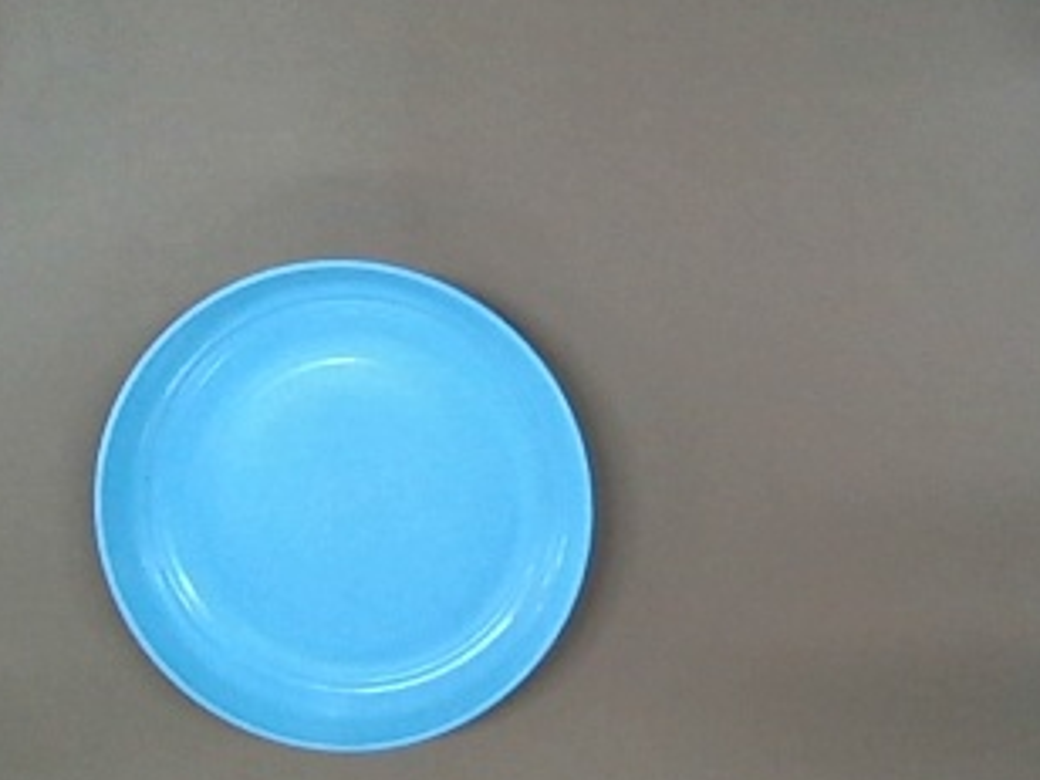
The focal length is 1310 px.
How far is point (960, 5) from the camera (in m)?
0.526
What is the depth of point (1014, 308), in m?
0.537
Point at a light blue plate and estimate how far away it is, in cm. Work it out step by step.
Position in the image: (346, 504)
Edges: (96, 506), (592, 506)
Size in pixels = 592 − 96 = 496 px
True size ≈ 20.1 cm
Distance = focal length × true size ÷ size in pixels = 1310 × 20.1 ÷ 496 = 53.1 cm
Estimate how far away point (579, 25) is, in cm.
52.8
